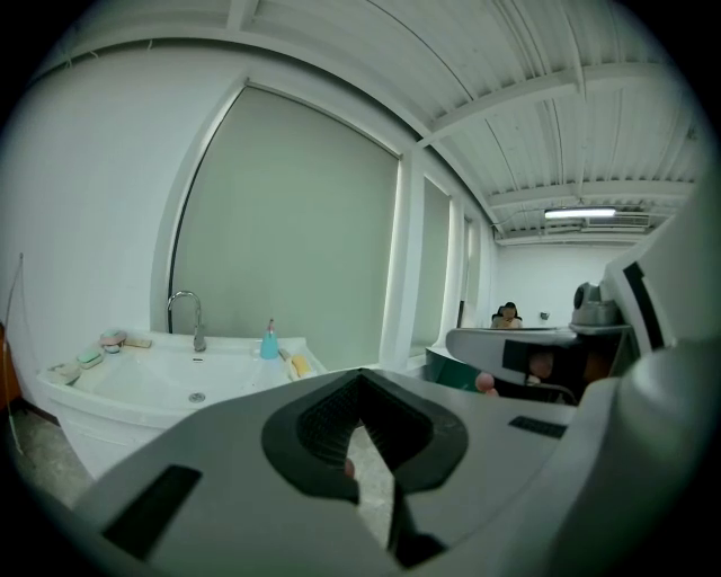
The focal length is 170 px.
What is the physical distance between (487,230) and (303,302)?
346.7 centimetres

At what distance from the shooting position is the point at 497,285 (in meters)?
3.247

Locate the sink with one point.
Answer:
(136,389)

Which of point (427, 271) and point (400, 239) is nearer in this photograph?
point (400, 239)

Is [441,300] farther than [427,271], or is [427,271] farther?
[441,300]

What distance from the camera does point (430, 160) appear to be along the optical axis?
1.556 metres

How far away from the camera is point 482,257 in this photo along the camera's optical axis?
2.507m

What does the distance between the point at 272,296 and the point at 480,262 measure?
9.645 feet

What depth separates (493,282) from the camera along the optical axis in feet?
9.906

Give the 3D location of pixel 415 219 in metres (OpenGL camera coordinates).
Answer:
(0.485, 0.616, -1.421)

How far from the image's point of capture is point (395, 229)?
1.482 metres

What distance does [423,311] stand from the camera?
5.813 ft

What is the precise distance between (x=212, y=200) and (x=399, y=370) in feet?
6.001

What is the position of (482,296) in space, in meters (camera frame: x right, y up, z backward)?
(2.106, -0.158, -2.574)

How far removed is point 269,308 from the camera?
0.945 metres

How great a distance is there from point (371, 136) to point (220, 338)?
188.6 centimetres

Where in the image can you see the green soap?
[90,356]

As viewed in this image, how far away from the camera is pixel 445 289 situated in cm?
203.3

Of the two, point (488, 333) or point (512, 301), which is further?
point (512, 301)
